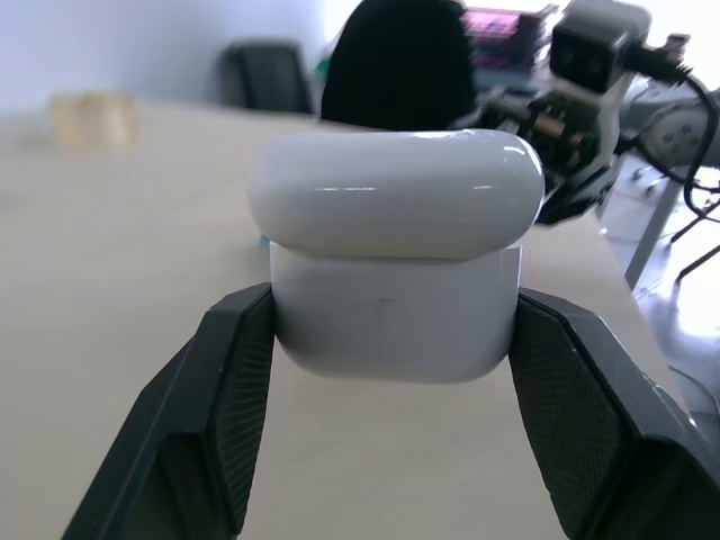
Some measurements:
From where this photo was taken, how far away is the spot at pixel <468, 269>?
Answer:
Around 8.4 cm.
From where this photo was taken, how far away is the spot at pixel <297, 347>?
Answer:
Around 9.3 cm.
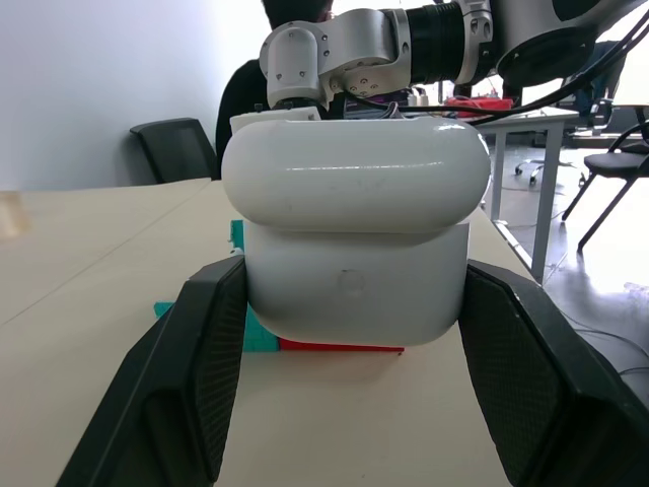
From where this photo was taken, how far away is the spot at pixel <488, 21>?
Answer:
Around 28.4 cm.
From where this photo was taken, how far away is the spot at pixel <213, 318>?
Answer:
Around 7.1 cm.
